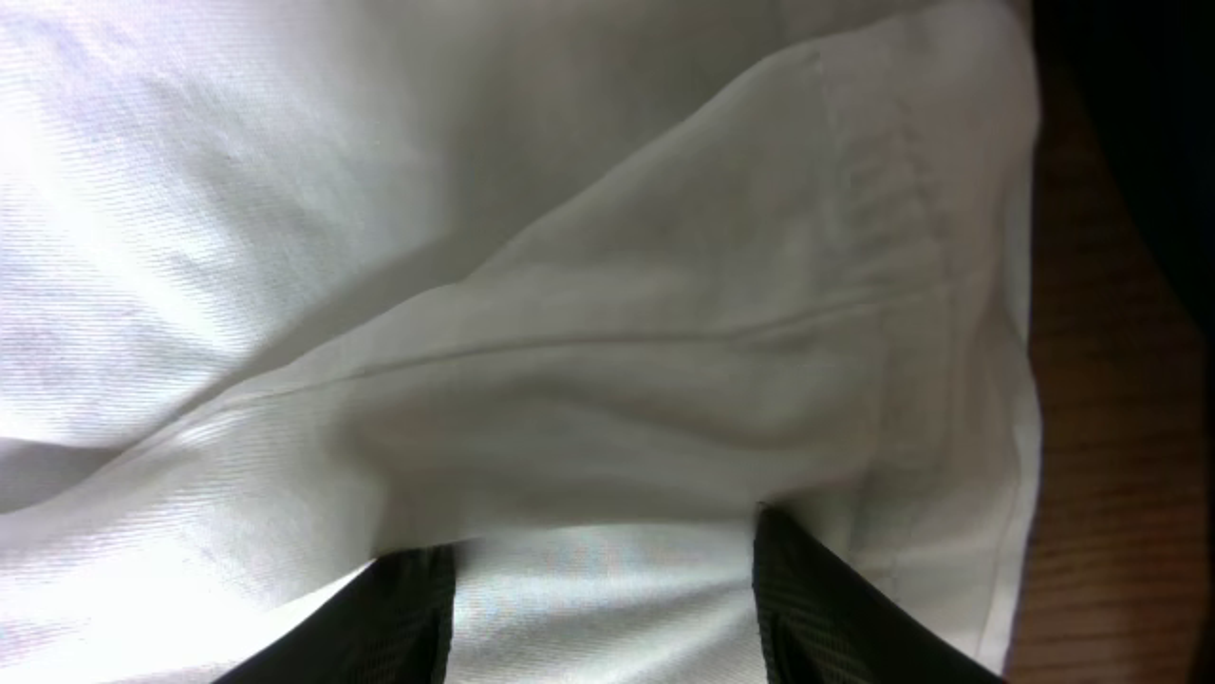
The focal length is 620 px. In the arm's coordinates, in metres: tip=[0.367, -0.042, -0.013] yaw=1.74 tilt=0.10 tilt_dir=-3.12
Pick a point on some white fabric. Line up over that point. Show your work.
White fabric: pixel (486, 272)
Spot straight below the gripper: (600, 565)
Gap right in the picture ~ -0.014 m
Gap up in the picture ~ 0.046 m
Picture right, in the arm's axes = (cos(yaw), sin(yaw)) = (cos(1.74), sin(1.74)) = (-0.168, 0.986)
Picture up, in the arm's axes = (-sin(yaw), cos(yaw)) = (-0.986, -0.168)
Move = gap right * picture right + gap up * picture up = -0.014 * (-0.168, 0.986) + 0.046 * (-0.986, -0.168) = (-0.043, -0.022) m
Target = tip + move = (0.367, -0.042) + (-0.043, -0.022) = (0.324, -0.064) m
Distance to move = sqrt((-0.043)**2 + (-0.022)**2) = 0.048 m
Lined up before the move (within 0.02 m)? 0.048 >= 0.02, so no
